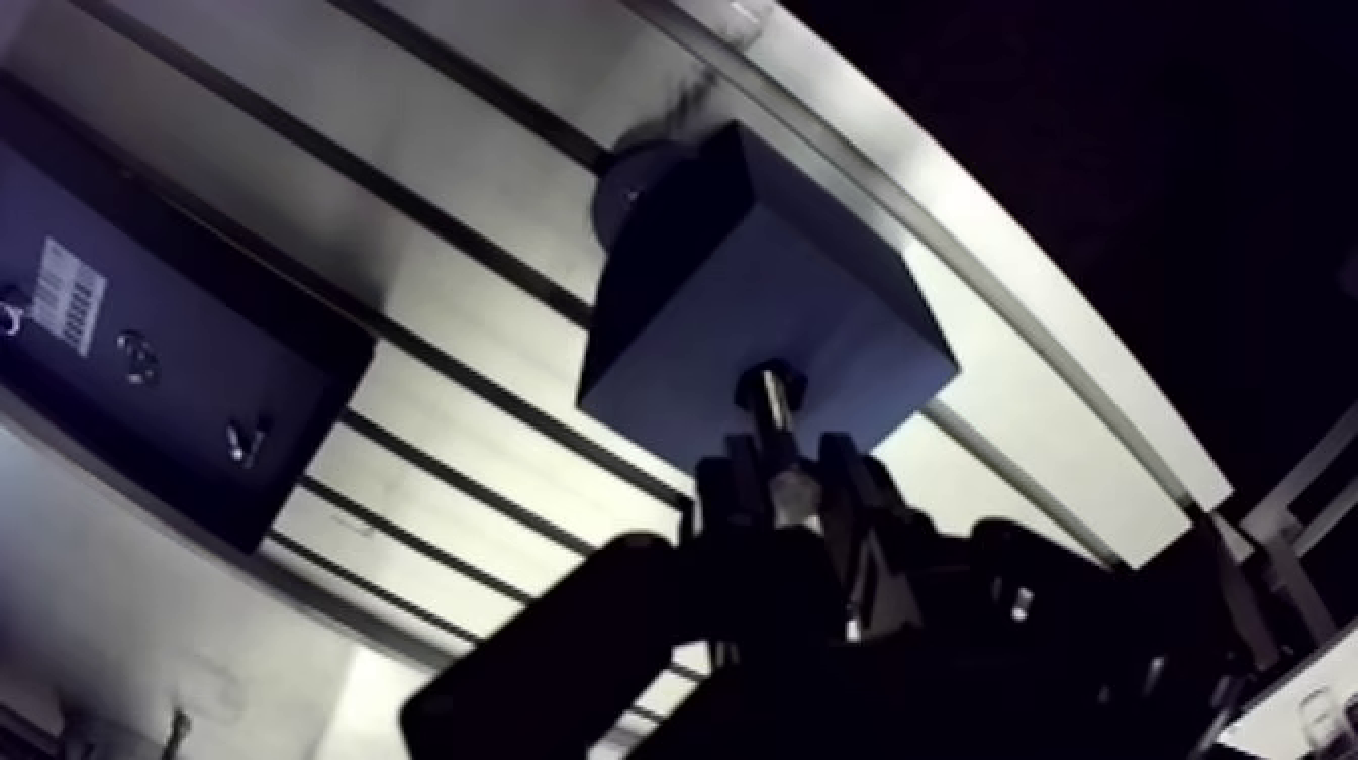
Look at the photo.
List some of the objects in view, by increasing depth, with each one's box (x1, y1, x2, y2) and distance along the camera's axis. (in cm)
dark blue box: [578, 123, 958, 473]; 18.0 cm
small metal part: [760, 368, 792, 433]; 19.4 cm
small metal part: [736, 360, 808, 429]; 19.7 cm
dark blue box: [0, 77, 374, 552]; 28.0 cm
small metal part: [117, 329, 160, 386]; 28.2 cm
small metal part: [226, 420, 269, 471]; 30.1 cm

